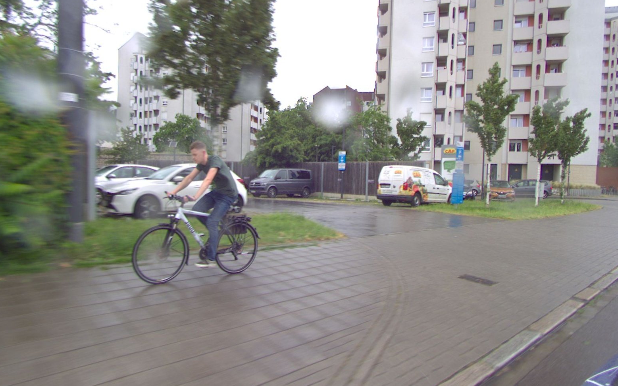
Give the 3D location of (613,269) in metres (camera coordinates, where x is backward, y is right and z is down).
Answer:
(-7.07, 5.16, 1.24)

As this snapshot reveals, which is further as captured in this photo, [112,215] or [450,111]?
[450,111]

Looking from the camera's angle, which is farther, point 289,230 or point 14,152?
point 289,230

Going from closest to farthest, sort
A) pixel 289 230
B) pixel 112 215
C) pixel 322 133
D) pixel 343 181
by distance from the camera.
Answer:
1. pixel 289 230
2. pixel 112 215
3. pixel 343 181
4. pixel 322 133

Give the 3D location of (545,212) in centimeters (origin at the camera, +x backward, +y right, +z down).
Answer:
(-1653, 948, 76)

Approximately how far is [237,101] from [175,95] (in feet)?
4.39

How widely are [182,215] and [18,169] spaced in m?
2.13

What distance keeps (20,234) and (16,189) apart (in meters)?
0.79

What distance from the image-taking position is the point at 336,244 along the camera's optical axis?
25.8 feet

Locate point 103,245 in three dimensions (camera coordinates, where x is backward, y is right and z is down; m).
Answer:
(-6.05, -3.25, 0.80)

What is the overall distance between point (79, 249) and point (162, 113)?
7577 centimetres

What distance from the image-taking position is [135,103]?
75265mm

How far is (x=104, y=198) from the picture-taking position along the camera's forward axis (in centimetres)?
968

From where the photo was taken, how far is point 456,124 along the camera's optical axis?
42742 mm

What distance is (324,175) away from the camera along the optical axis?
92.7ft

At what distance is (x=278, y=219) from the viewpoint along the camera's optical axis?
10.4 meters

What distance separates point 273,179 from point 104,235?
62.5 ft

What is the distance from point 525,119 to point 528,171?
5.56 metres

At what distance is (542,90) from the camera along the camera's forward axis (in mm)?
43270

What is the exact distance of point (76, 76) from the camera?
571 centimetres

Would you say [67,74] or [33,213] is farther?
[67,74]

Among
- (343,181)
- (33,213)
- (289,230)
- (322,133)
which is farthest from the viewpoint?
(322,133)

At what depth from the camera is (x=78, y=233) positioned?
7134mm
